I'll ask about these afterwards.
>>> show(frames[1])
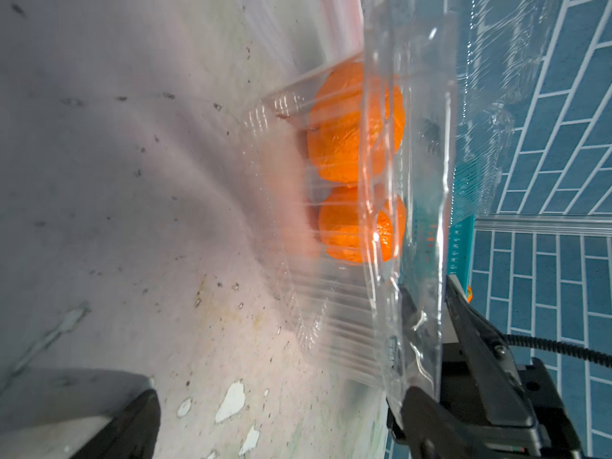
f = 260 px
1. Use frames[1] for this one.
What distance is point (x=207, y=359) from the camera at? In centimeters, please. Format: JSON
{"result_cm": 10.8}
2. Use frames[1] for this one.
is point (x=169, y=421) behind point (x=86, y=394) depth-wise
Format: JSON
{"result": true}
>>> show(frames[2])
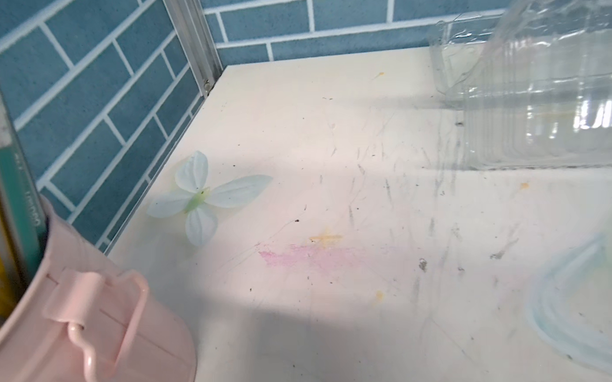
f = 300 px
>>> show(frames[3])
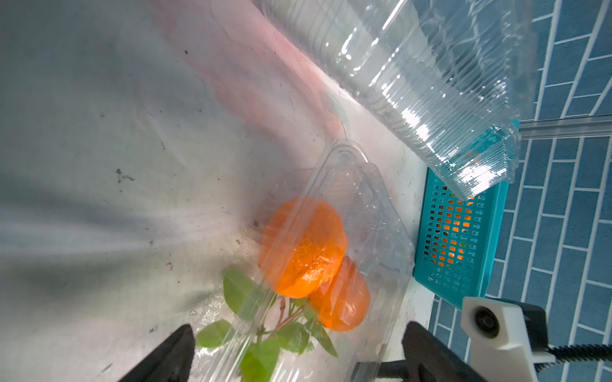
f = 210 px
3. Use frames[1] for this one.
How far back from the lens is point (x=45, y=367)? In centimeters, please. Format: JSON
{"result_cm": 6.0}
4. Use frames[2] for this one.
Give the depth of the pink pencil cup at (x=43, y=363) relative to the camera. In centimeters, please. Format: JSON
{"result_cm": 7.8}
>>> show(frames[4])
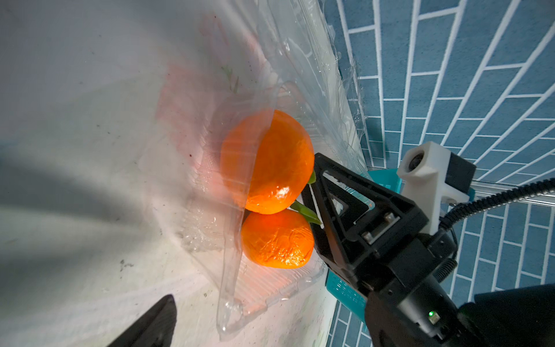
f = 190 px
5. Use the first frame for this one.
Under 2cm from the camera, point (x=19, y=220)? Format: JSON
{"result": false}
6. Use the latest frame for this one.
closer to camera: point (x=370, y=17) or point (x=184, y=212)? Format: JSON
{"result": "point (x=184, y=212)"}
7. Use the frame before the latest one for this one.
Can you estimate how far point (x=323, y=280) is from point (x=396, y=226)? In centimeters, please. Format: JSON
{"result_cm": 24.4}
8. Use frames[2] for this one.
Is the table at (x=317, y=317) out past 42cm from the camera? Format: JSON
{"result": false}
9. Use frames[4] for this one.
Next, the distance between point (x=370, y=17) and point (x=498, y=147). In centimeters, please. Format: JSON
{"result_cm": 42.0}
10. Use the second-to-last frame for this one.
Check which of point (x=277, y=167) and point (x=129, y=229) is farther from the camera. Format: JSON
{"result": "point (x=277, y=167)"}
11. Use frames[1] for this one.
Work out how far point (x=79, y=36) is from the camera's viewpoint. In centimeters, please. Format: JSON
{"result_cm": 6.6}
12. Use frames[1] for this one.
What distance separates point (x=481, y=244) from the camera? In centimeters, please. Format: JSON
{"result_cm": 76.1}
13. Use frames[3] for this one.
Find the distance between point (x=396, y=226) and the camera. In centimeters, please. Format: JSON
{"result_cm": 34.0}
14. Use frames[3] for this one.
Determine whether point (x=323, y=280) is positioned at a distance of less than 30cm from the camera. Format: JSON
{"result": true}
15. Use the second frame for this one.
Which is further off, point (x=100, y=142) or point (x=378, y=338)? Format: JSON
{"result": "point (x=100, y=142)"}
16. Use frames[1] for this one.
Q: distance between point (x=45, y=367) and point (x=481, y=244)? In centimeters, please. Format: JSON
{"result_cm": 89.2}
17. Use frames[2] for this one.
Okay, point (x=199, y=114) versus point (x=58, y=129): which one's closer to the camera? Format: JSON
{"result": "point (x=58, y=129)"}
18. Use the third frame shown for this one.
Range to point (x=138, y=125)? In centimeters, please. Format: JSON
{"result_cm": 10.2}
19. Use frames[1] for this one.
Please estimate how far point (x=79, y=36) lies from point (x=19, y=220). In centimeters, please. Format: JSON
{"result_cm": 4.8}
